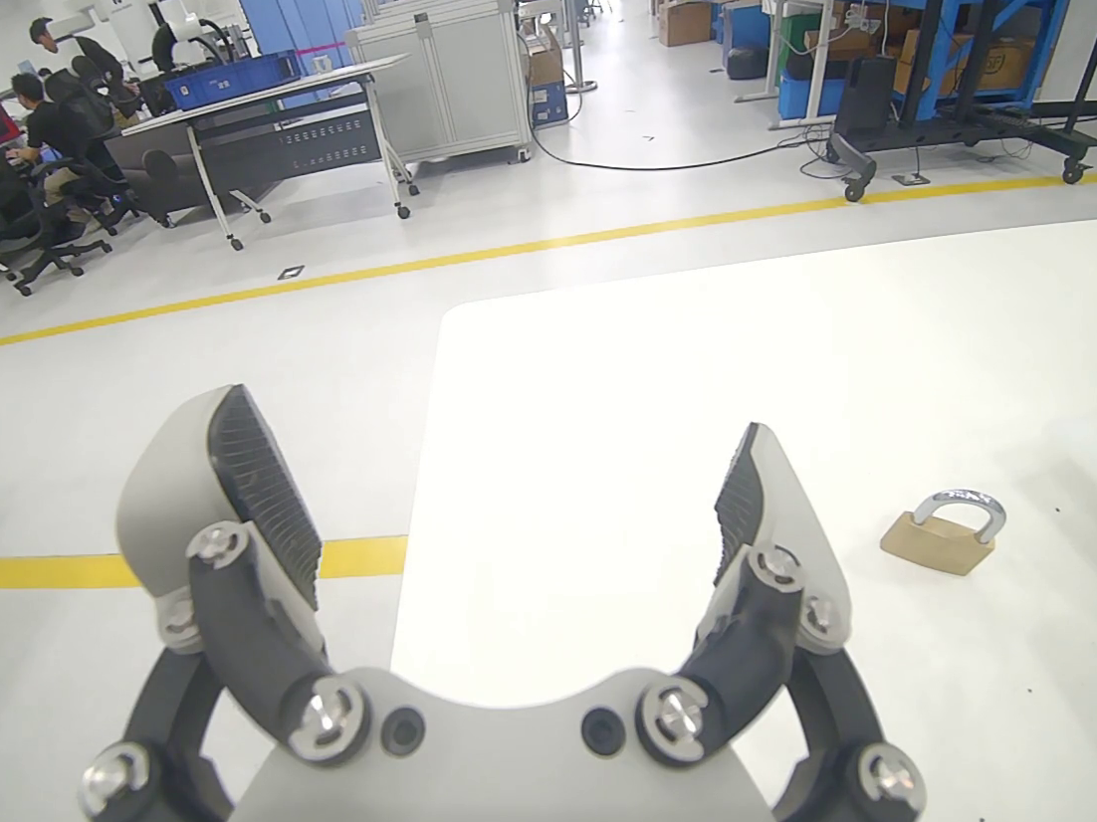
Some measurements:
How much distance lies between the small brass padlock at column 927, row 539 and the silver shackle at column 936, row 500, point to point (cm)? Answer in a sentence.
The silver shackle at column 936, row 500 lies at a distance from the small brass padlock at column 927, row 539 of about 3.2 cm.
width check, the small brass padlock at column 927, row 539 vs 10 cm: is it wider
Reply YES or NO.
NO.
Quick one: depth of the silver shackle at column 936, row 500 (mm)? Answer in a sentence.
Measured from the camera, the silver shackle at column 936, row 500 is 235 mm away.
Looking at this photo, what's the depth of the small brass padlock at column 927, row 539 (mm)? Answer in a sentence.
The depth of the small brass padlock at column 927, row 539 is 251 mm.
